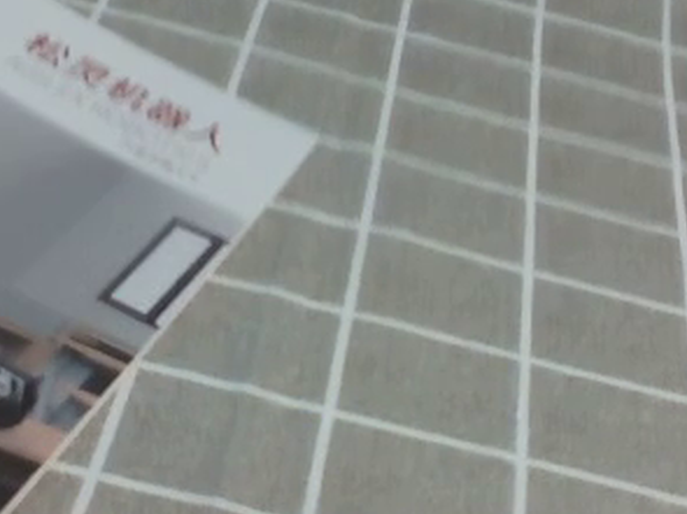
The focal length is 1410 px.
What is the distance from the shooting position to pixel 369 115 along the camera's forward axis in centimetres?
43.8

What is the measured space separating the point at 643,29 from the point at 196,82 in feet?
0.61

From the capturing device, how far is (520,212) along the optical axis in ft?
1.37

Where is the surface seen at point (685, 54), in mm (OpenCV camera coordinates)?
(123, -72, 520)

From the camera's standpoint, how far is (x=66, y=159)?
1.234 feet

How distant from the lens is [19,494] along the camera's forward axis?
28.7cm

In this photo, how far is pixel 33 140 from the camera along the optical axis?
378 millimetres

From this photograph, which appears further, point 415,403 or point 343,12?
point 343,12

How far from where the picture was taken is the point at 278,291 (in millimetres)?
360

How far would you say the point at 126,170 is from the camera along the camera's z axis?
38.0cm

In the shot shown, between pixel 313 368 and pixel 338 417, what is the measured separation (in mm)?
17

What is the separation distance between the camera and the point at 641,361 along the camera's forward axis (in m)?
0.37

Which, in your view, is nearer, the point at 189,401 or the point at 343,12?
the point at 189,401

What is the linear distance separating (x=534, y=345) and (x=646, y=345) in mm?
34

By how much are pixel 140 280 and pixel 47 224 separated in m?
0.03

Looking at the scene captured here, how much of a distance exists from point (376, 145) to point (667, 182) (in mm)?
95

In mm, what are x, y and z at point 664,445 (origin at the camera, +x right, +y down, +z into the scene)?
(80, 47, 350)

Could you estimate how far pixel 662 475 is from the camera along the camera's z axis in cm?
34.0

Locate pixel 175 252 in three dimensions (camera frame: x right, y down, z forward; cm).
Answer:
(-4.3, -0.1, 36.1)

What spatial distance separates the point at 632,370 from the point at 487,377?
4.3cm

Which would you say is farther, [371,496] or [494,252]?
[494,252]
